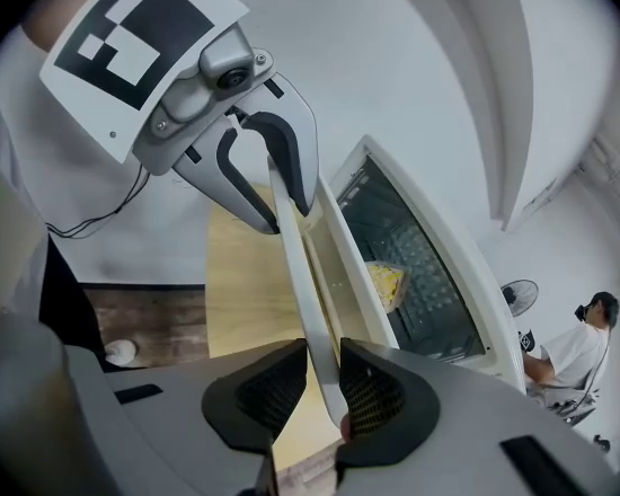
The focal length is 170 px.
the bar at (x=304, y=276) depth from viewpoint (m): 0.125
